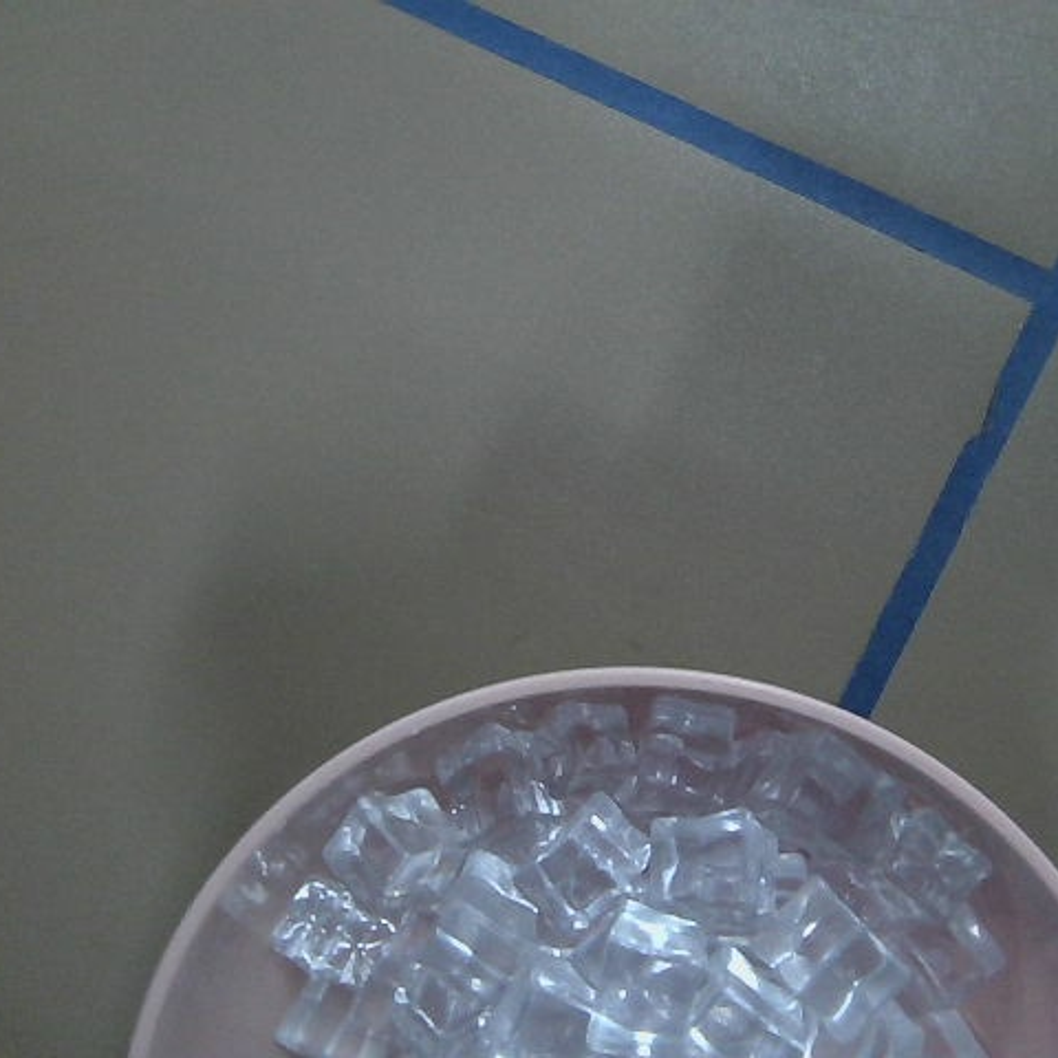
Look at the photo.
**Question:** Does the left side of the frame lie nearer to the ice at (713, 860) than the right side does?
A) yes
B) no
**Answer:** B

**Question:** Sharing only one half of the picture, left or right, which half would mostly leave out the ice?
A) right
B) left
**Answer:** B

